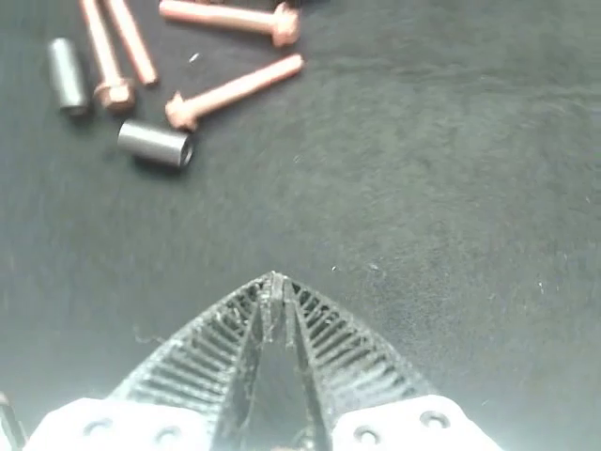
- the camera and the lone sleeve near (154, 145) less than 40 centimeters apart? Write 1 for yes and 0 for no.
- 1
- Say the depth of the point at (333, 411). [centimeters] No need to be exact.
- 8 centimeters
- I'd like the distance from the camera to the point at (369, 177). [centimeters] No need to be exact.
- 23 centimeters
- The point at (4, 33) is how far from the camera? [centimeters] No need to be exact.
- 23 centimeters
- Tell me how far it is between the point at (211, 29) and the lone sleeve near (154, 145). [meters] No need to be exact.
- 0.07 meters
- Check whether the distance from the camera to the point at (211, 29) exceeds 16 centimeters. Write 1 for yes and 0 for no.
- 1
